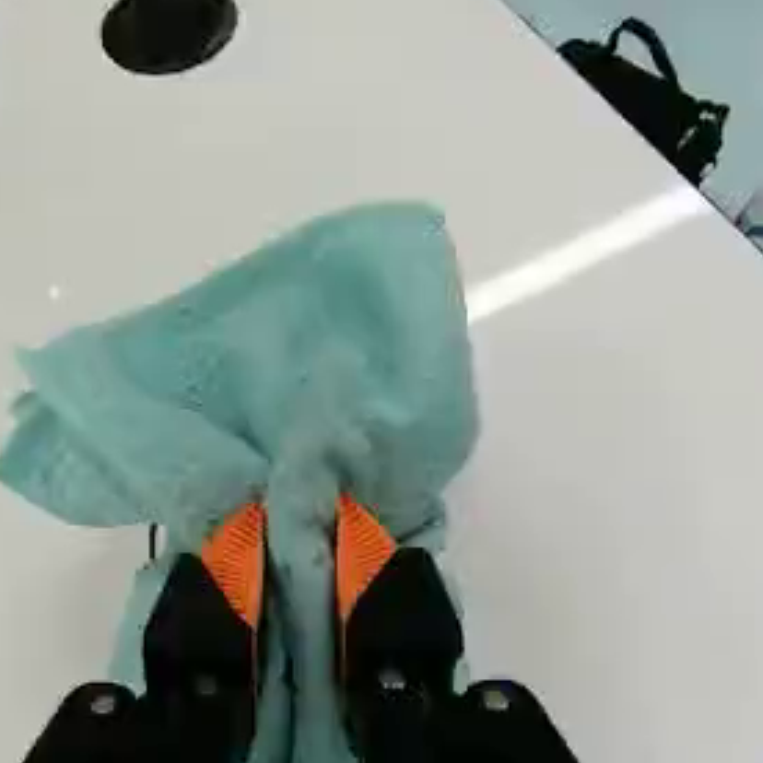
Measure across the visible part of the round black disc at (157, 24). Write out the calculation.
Physical size ≈ 8.9 cm
Edges: (103, 24), (236, 24)
Size in pixels = 236 - 103 = 133 px
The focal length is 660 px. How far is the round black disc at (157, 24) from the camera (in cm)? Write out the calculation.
Depth = focal length · physical size / size in pixels = 660 · 8.9 / 133 = 44.2 cm
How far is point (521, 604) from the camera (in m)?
0.278
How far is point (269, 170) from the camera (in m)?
0.379
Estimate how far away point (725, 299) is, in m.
0.324
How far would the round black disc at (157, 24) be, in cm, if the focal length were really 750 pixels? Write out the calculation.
Depth = focal length · physical size / size in pixels = 750 · 8.9 / 133 = 50.2 cm
